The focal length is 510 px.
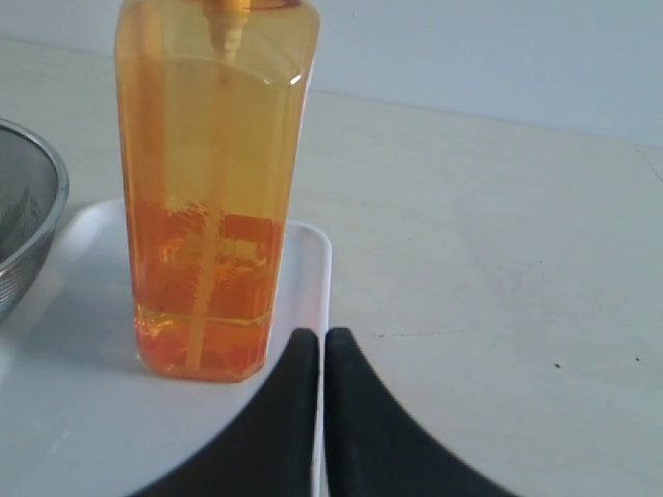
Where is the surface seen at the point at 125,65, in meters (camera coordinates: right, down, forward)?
(-0.077, -0.061, 0.195)

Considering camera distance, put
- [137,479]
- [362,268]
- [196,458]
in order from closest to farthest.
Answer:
[196,458] → [137,479] → [362,268]

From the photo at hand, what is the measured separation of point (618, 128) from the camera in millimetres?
707

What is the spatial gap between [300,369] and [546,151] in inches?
25.25

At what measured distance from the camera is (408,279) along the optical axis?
0.422 meters

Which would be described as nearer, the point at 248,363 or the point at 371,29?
the point at 248,363

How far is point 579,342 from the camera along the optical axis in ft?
1.277

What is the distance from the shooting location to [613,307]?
42.8cm

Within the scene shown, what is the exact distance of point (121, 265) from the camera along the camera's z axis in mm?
388

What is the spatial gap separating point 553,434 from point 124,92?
1.014ft

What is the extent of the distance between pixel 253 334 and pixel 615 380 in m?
0.259

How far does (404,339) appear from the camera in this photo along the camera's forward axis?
36.8cm

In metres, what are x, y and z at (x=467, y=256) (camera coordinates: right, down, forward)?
(0.123, 0.025, 0.457)

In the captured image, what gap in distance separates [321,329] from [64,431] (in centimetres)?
16.3

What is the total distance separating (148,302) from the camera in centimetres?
27.4

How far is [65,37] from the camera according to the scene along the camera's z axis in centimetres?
69.1

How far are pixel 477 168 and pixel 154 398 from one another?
17.11 inches

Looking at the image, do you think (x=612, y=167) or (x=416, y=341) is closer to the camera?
(x=416, y=341)

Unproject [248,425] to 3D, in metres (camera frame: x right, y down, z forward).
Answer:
(-0.012, 0.029, 0.077)

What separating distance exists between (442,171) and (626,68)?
292 mm

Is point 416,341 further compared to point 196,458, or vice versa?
point 416,341

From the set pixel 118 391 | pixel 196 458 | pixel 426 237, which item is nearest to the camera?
pixel 196 458

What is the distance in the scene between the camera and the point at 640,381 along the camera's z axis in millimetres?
366
